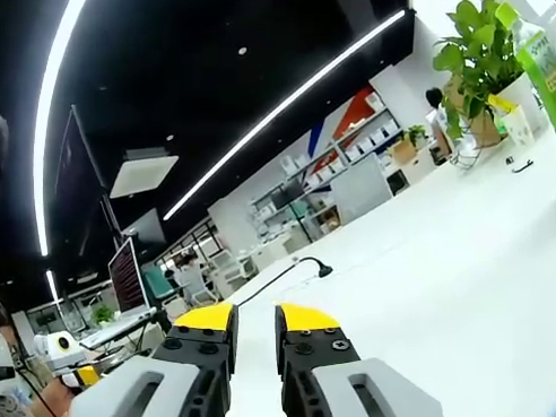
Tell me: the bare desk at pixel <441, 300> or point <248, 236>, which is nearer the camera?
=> the bare desk at pixel <441, 300>
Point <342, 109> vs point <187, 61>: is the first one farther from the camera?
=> yes
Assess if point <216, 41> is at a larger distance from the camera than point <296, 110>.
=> no
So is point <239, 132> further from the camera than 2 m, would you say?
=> yes
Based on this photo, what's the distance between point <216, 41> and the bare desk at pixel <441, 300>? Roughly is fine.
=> approximately 2.8 m
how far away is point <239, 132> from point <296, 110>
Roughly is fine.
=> approximately 1.3 m
